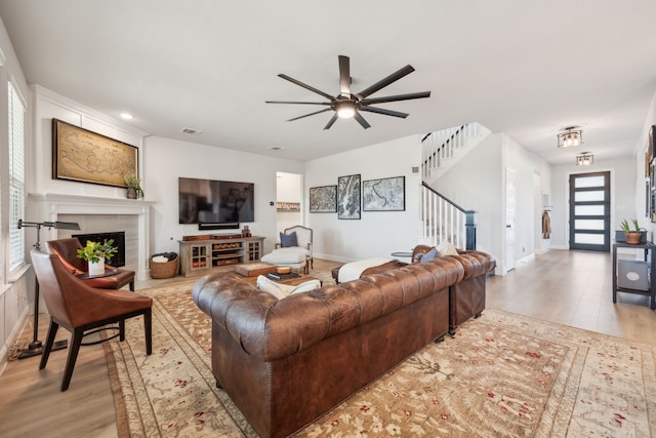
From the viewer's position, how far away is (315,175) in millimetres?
7480

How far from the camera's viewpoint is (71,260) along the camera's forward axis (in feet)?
10.2

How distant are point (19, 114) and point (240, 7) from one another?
9.46 ft

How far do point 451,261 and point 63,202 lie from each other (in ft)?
15.4

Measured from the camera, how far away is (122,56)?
2652 mm

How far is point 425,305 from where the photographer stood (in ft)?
7.31

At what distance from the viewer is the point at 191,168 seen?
18.7 ft

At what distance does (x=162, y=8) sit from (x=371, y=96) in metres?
2.38

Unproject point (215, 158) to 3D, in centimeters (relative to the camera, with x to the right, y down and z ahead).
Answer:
(-241, -130, 605)

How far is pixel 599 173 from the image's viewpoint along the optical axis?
318 inches

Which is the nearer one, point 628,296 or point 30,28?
point 30,28

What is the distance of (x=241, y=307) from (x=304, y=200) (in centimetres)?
643

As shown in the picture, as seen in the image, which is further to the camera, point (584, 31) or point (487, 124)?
point (487, 124)

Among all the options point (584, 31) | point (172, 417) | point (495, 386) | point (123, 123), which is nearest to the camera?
point (172, 417)

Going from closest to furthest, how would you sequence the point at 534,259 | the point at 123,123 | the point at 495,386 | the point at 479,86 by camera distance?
the point at 495,386 < the point at 479,86 < the point at 123,123 < the point at 534,259

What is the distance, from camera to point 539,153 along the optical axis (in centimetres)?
707

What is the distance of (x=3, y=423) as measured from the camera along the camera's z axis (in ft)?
5.20

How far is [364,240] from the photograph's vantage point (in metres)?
6.35

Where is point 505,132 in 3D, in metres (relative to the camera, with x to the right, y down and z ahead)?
(3.26, -1.58, 5.17)

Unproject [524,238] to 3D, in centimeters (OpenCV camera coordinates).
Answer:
(444, 44, 638)

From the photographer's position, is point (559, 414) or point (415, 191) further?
point (415, 191)

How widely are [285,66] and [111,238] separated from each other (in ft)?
12.7

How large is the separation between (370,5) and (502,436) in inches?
109
